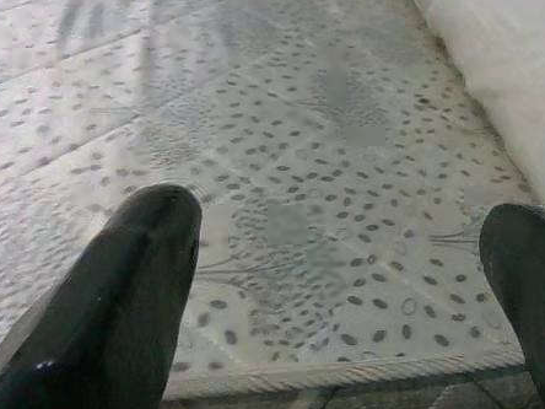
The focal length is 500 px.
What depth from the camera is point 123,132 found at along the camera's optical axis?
1.213 ft

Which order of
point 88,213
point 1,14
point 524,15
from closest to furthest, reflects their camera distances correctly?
1. point 88,213
2. point 524,15
3. point 1,14

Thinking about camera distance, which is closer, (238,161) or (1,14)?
(238,161)

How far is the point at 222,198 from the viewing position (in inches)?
13.09

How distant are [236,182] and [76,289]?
0.28 m

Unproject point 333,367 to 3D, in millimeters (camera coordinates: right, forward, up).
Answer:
(32, 261, -85)

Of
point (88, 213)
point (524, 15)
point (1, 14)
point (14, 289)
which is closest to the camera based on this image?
point (14, 289)

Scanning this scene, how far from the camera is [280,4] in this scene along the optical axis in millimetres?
543

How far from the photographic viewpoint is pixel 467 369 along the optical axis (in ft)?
0.88

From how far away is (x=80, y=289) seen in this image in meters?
0.07

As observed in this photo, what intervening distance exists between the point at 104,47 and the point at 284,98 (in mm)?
167

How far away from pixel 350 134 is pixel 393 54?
0.515 ft

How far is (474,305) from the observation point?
294 mm

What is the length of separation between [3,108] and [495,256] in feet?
1.24

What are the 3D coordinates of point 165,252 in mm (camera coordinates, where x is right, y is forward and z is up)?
(-17, 82, -8)

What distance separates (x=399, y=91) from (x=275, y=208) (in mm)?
202

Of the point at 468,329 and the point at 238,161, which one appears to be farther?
the point at 238,161

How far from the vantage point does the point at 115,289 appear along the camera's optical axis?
0.225ft

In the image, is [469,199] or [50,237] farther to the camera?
[469,199]

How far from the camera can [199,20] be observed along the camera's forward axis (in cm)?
49.7

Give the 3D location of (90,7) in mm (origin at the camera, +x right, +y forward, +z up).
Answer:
(-177, 493, 192)

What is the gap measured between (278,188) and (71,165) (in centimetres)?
13.8

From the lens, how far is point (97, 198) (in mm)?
324
